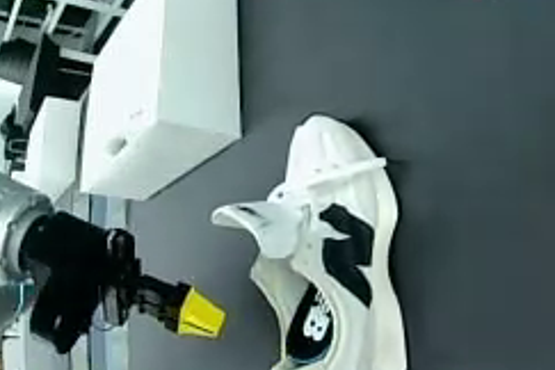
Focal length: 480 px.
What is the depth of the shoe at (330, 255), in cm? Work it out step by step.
True size ≈ 13.8 cm
Opposite edges: (256, 283), (391, 233)
Size in pixels = √((391 − 256)² + (283 − 233)²) = 144 px
Depth = focal length × true size / size in pixels = 480 × 13.8 / 144 = 46.0 cm
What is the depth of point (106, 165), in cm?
78.8
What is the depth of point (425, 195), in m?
0.441
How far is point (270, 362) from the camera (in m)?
0.599
